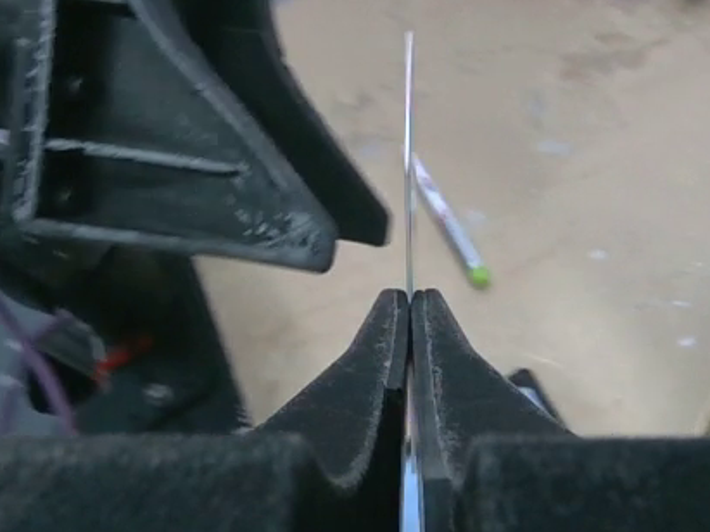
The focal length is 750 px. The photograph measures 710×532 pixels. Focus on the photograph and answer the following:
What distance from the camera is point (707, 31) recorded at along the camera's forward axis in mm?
457

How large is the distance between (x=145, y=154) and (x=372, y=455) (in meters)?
0.15

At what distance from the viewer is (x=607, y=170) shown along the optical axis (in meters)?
0.44

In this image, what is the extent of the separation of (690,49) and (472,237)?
0.19 m

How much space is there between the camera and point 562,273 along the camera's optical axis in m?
0.42

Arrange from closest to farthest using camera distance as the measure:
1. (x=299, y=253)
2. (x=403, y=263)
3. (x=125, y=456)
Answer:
1. (x=125, y=456)
2. (x=299, y=253)
3. (x=403, y=263)

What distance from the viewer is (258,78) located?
0.27 metres

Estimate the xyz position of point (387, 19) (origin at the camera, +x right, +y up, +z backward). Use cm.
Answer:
(2.7, 20.2, -60.5)

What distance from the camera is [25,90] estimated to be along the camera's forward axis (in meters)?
0.20

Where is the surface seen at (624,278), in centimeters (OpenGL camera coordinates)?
(14.7, -0.7, -40.0)

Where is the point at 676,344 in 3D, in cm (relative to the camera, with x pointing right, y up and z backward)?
(16.3, -4.0, -37.0)

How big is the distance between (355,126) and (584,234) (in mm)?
206

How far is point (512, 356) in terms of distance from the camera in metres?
0.41

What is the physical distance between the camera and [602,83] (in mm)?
474

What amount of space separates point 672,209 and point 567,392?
12.1cm

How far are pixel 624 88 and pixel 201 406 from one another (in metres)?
0.34

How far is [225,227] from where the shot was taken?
20.4cm

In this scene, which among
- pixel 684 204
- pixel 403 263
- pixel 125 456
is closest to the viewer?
pixel 125 456

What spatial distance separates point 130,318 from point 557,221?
0.921ft

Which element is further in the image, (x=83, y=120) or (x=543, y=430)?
(x=83, y=120)

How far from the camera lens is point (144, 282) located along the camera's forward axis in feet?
1.67

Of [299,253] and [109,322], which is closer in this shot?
[299,253]

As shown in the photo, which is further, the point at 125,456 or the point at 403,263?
the point at 403,263
